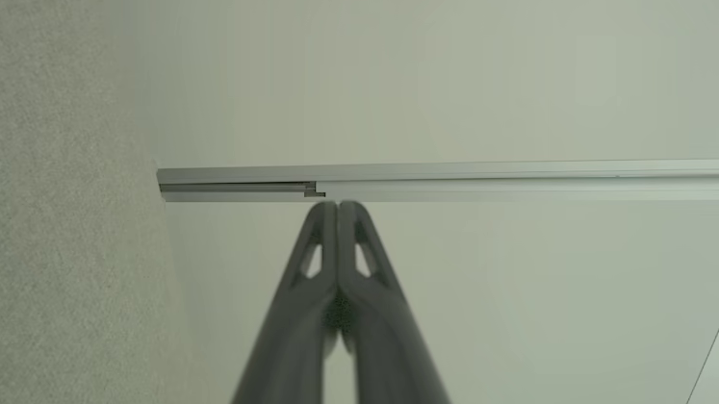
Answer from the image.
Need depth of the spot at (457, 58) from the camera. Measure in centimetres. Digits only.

66

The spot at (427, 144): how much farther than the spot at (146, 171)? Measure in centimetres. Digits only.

34

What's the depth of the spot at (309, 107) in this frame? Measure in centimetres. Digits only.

69

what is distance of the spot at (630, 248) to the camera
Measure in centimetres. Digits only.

80

